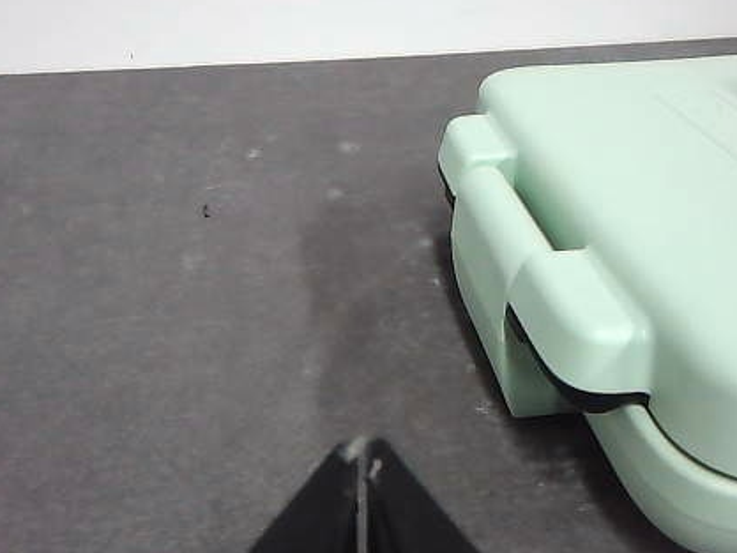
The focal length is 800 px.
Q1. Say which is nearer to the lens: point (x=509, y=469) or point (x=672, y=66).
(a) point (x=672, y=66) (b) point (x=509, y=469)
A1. b

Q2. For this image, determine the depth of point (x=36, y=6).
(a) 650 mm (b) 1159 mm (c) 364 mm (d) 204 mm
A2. a

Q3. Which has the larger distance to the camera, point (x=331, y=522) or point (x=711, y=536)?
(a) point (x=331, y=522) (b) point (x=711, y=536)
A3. b

